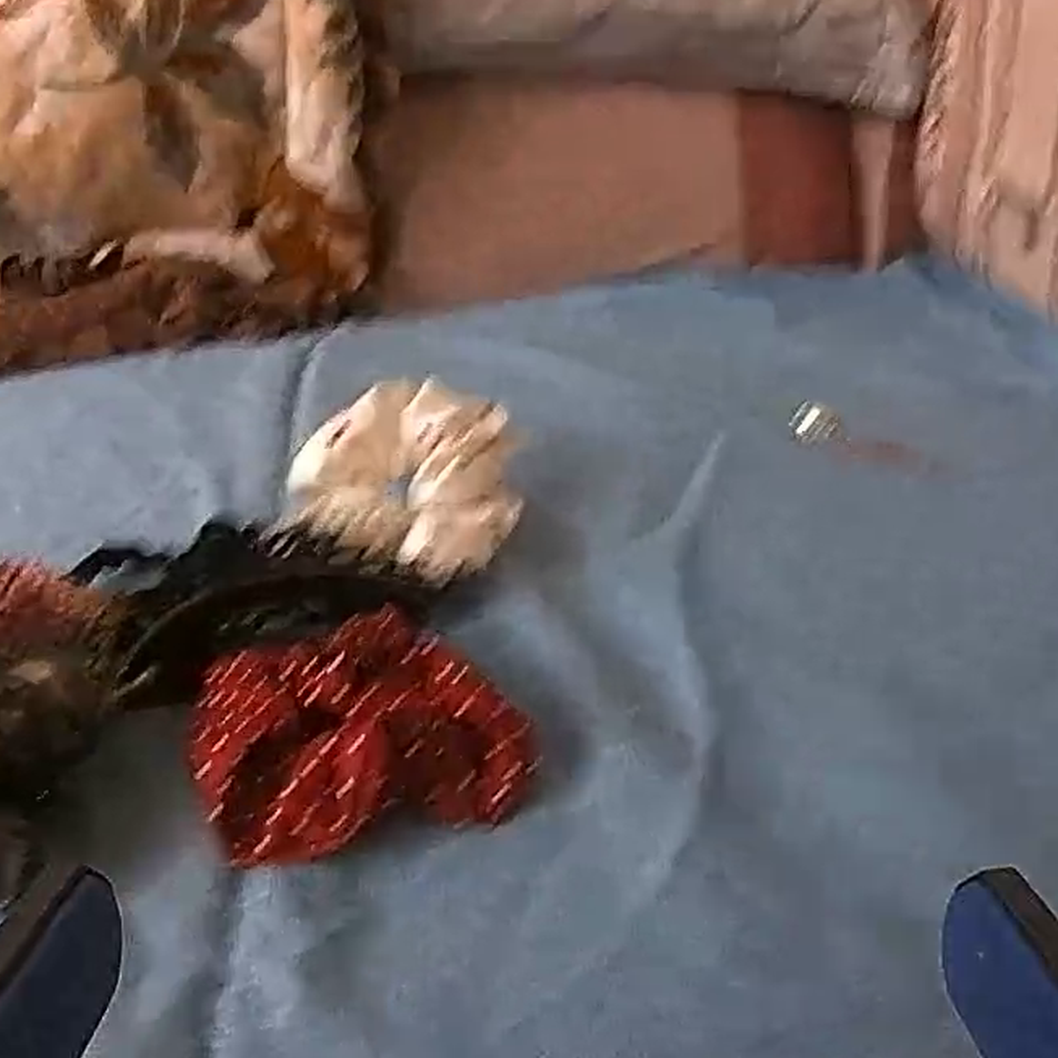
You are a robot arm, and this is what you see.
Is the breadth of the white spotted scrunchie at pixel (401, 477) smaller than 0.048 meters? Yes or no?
no

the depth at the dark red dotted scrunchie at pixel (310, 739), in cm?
25.8 centimeters

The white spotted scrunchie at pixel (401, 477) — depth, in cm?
36.3 centimeters

